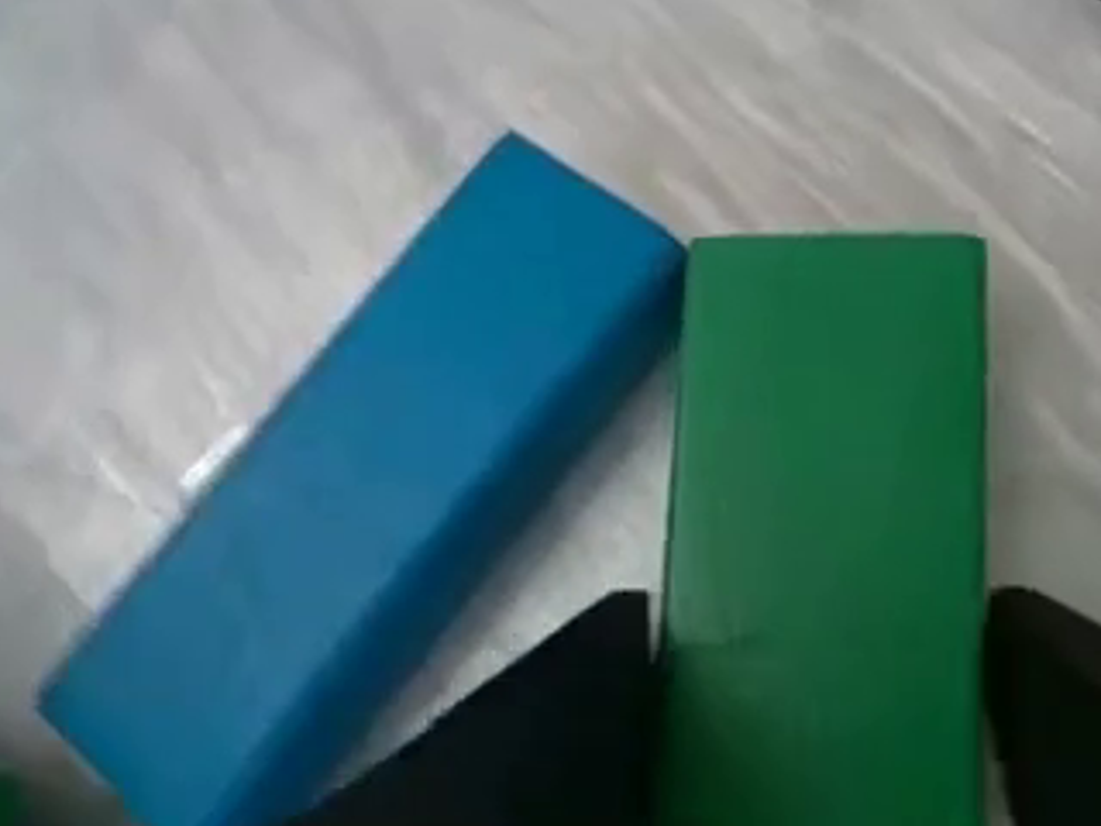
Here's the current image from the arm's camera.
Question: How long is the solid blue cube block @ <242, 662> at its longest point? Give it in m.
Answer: Around 0.072 m.

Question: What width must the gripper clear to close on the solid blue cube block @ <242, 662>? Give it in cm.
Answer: Around 2.5 cm.

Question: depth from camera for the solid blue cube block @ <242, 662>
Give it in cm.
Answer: Around 10.2 cm.

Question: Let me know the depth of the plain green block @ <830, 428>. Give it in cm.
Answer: Around 9.6 cm.

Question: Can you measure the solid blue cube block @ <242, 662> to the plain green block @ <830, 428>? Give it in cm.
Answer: Around 5.7 cm.

